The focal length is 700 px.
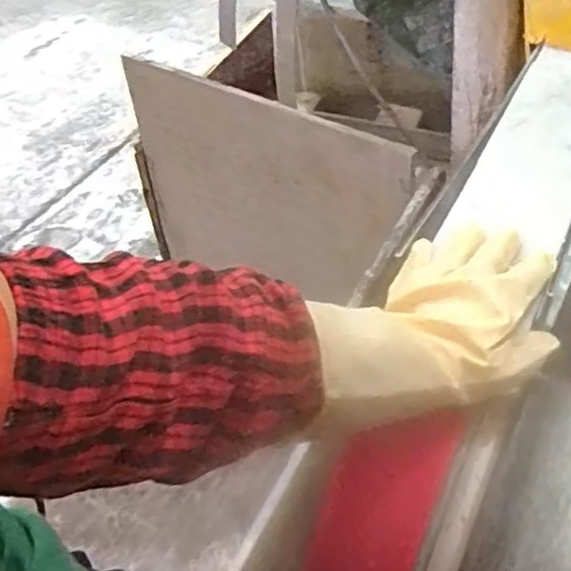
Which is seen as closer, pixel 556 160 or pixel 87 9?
pixel 556 160

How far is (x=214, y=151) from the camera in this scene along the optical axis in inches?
45.35

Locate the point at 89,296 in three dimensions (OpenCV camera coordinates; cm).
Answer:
(-8.0, 0.3, 29.7)

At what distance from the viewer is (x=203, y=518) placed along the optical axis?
124.4 centimetres

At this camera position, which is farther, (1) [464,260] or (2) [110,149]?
(2) [110,149]

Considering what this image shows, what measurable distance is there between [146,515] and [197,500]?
88 mm

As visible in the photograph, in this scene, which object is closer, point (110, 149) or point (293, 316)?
point (293, 316)

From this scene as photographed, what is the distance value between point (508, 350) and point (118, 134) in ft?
5.42

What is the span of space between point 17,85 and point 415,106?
121.0 centimetres

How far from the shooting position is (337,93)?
72.78 inches

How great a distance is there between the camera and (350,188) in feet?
3.41

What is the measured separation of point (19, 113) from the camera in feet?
6.67

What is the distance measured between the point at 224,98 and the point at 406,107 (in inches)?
34.57

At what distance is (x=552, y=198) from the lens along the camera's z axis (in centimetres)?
62.3

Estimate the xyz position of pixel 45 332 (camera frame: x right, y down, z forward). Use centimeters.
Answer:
(-9.0, 1.6, 27.6)

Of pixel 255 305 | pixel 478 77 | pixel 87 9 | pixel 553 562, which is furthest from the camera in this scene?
pixel 87 9

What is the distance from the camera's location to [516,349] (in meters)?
0.52

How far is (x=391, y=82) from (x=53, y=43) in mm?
1163

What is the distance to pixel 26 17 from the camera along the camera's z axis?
235.3 centimetres

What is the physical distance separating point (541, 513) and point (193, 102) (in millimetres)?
829

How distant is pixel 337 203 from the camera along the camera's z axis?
3.522ft

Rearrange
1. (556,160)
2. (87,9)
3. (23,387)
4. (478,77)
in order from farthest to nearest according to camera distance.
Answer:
(87,9) > (478,77) > (556,160) > (23,387)

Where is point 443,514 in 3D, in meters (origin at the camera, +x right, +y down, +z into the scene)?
(0.107, 0.151, 0.498)
